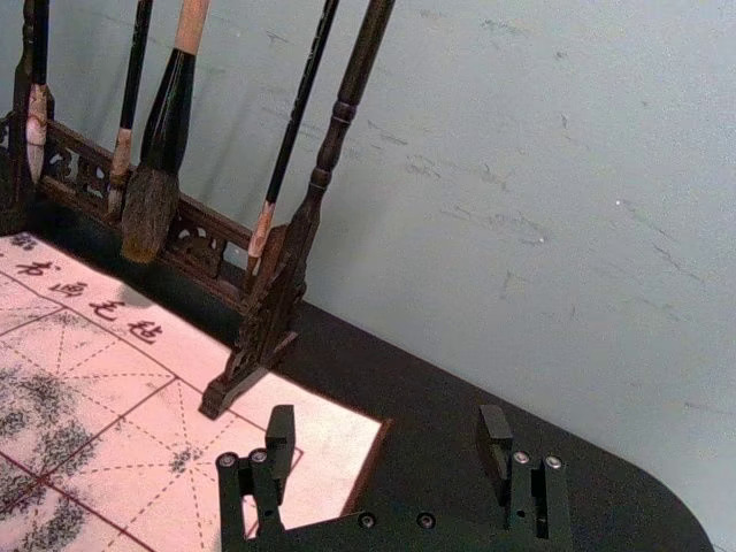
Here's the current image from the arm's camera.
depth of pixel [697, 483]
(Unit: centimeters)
41cm
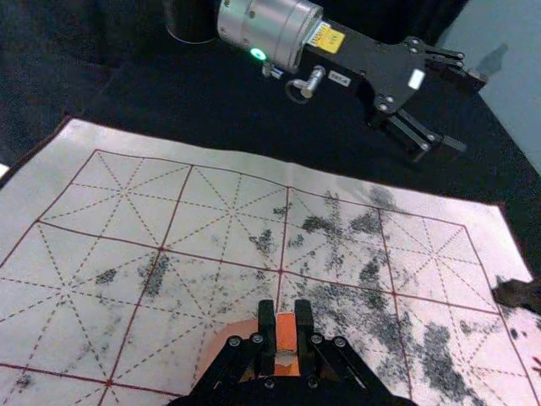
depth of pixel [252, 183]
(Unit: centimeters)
34cm
